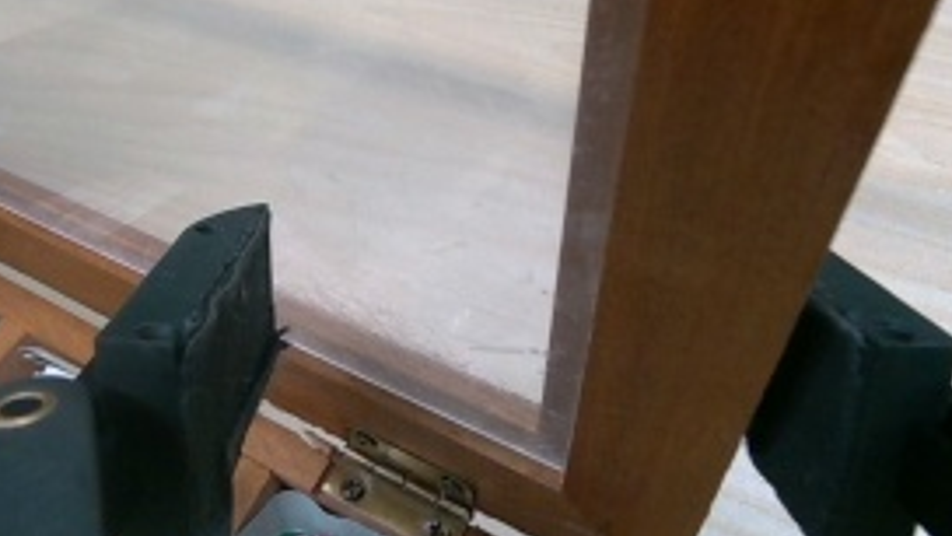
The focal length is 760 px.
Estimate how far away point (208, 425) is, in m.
0.074
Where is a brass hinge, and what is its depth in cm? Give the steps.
Location: (383, 488)
Edge pixels: (330, 462), (465, 527)
Apparent span = √((465 - 330)² + (527 - 462)²) = 150 px
Real span ≈ 2.4 cm
Distance = focal length · real span / apparent span = 760 · 2.4 / 150 = 12.2 cm
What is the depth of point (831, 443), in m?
0.071
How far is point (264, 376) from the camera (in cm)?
8.7
